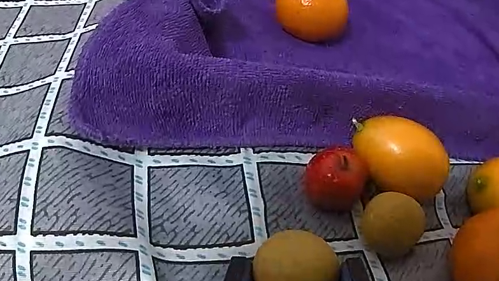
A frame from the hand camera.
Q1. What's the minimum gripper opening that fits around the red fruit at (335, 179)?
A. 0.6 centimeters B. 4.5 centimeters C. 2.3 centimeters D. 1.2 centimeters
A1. C. 2.3 centimeters

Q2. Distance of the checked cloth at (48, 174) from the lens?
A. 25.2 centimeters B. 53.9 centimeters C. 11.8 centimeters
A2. C. 11.8 centimeters

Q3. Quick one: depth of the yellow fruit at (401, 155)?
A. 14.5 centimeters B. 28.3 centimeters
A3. A. 14.5 centimeters

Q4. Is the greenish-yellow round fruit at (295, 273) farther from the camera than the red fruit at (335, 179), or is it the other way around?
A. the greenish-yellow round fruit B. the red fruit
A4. B. the red fruit

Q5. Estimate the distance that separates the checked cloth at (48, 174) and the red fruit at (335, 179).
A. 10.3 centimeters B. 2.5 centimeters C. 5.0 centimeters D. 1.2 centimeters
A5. A. 10.3 centimeters

